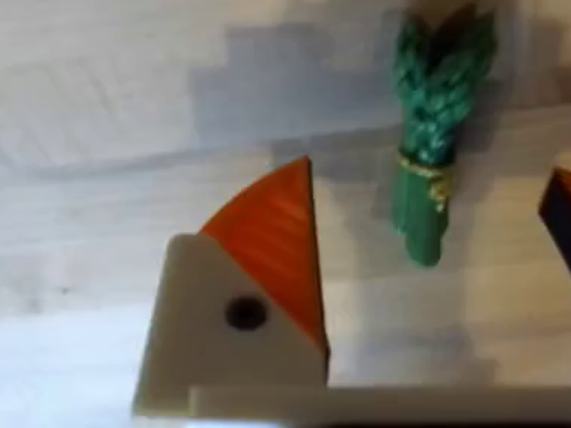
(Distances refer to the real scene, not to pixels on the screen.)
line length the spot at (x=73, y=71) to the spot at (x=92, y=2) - 1 inch
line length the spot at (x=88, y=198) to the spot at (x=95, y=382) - 4 inches
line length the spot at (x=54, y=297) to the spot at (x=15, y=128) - 4 inches
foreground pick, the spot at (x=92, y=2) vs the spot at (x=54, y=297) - the spot at (x=92, y=2)
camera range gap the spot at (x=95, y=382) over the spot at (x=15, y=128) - 3 inches
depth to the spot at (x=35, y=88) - 8 inches
